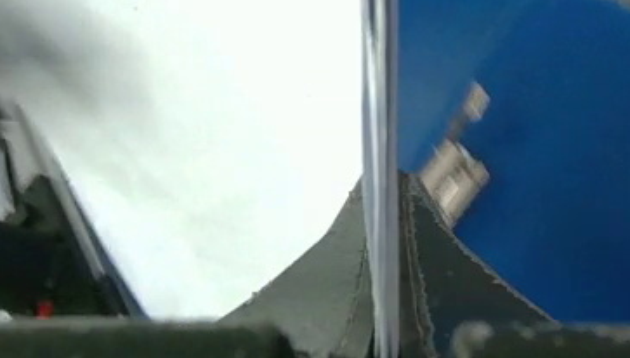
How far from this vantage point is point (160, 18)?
18.0 cm

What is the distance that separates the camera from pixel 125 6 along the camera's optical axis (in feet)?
0.600

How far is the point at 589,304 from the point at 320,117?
0.213m

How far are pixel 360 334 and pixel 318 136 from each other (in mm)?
96

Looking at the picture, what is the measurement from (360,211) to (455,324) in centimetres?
4.3

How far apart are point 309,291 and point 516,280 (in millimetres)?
285

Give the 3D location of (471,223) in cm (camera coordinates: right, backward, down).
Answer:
(8.0, -38.0, 2.2)

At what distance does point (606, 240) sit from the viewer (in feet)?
1.082

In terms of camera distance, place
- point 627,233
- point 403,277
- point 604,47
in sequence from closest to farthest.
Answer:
1. point 403,277
2. point 627,233
3. point 604,47

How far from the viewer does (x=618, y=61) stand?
349 millimetres

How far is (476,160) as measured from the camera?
0.388m

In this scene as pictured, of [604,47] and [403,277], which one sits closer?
[403,277]

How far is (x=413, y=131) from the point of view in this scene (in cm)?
42.2

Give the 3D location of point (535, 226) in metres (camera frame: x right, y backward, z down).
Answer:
(0.106, -0.355, 0.023)

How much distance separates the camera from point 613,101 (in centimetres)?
34.5

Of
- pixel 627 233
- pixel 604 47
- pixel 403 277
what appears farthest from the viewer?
pixel 604 47

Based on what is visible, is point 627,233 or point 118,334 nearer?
point 118,334

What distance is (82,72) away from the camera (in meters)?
0.201

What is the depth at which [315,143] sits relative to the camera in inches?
6.67

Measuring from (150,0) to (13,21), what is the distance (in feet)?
0.154

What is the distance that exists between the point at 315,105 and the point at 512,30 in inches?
10.36

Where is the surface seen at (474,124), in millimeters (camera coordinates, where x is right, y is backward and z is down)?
(86, -396, -29)
